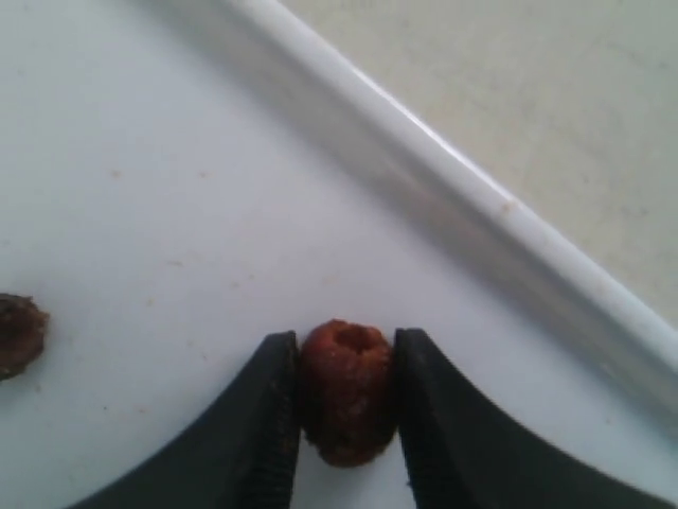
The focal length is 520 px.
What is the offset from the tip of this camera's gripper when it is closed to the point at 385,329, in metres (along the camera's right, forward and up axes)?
(0.010, 0.008, 0.008)

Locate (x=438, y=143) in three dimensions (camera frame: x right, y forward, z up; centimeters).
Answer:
(2.2, 11.4, 1.9)

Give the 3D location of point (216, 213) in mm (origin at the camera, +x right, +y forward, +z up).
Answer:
(-29, 126, 4)

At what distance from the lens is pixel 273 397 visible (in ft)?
0.293

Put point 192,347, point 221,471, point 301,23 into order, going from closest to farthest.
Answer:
point 221,471 → point 301,23 → point 192,347

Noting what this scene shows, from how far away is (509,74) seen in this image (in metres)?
0.115

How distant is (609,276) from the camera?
0.119m

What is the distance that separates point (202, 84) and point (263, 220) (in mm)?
34

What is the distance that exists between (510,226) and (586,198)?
0.063ft

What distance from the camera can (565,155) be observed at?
117mm

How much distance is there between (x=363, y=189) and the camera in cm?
12.1

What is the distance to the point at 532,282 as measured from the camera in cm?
12.0

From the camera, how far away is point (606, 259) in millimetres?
120

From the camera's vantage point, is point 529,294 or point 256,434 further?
point 529,294

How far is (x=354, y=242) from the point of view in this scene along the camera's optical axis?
0.407 feet

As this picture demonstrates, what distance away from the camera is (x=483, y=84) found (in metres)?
0.116

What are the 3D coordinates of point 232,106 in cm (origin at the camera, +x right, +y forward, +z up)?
(-2.4, 12.1, 2.9)

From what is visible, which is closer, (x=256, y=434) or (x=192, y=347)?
(x=256, y=434)

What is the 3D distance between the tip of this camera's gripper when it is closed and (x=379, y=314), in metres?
0.016

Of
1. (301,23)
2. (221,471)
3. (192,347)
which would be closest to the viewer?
(221,471)

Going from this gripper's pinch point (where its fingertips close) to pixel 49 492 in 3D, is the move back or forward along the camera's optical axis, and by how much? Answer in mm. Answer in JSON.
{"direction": "forward", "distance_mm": 26}

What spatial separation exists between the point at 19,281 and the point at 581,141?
14.0 centimetres

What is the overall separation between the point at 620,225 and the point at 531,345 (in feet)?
0.112

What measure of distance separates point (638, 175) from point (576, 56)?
2.9 cm

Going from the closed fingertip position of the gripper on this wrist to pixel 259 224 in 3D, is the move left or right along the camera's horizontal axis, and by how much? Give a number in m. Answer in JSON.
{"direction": "left", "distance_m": 0.021}

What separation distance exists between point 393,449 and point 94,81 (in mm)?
115
